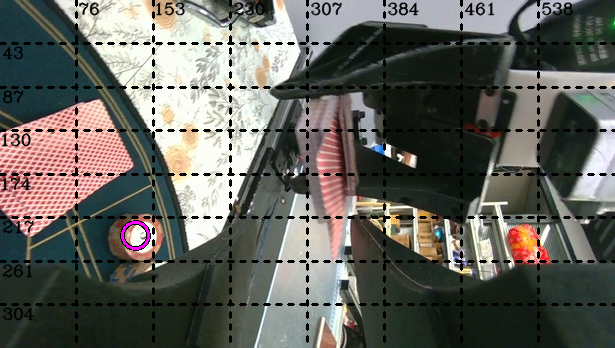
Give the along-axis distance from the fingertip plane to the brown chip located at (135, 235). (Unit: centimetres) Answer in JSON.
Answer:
{"result_cm": 4.9}
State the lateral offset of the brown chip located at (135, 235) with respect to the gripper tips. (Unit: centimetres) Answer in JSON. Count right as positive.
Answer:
{"right_cm": -14.4}
